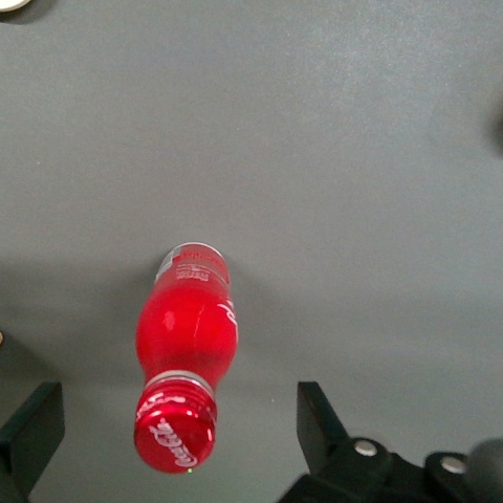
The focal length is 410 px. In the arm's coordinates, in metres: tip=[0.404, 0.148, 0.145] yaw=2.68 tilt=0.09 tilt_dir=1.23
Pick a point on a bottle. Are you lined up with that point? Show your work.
Bottle: pixel (188, 327)
Spot straight below the gripper: (175, 390)
Offset right in the image ≈ 0.005 m
Offset up in the image ≈ 0.015 m
Image right, in the arm's axes = (cos(yaw), sin(yaw)) = (cos(2.68), sin(2.68)) = (-0.895, 0.445)
Image up, in the arm's axes = (-sin(yaw), cos(yaw)) = (-0.445, -0.895)
Move = offset right × image right + offset up × image up = 0.005 × (-0.895, 0.445) + 0.015 × (-0.445, -0.895) = (-0.011, -0.011) m
Target = tip + move = (0.404, 0.148) + (-0.011, -0.011) = (0.393, 0.137) m
Distance to move = √((-0.011)² + (-0.011)²) = 0.016 m
Lined up (within 0.02 m)? 0.016 < 0.02, so yes
